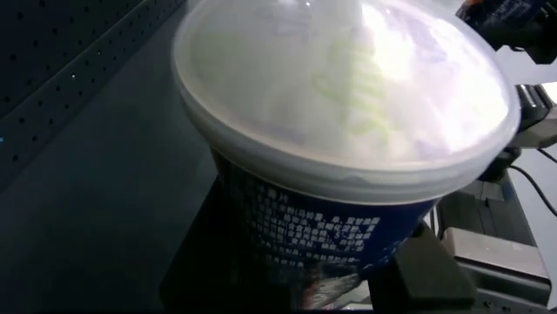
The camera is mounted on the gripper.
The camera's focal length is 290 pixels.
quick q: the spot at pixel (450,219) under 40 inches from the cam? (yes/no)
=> yes
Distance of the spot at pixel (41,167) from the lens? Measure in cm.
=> ~28.3 centimeters
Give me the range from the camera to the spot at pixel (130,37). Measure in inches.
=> ~15.8 inches
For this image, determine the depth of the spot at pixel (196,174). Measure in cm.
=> ~30.2 centimeters
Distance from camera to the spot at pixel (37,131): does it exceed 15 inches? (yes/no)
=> no
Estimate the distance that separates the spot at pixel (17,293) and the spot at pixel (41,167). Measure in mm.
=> ~123 millimeters
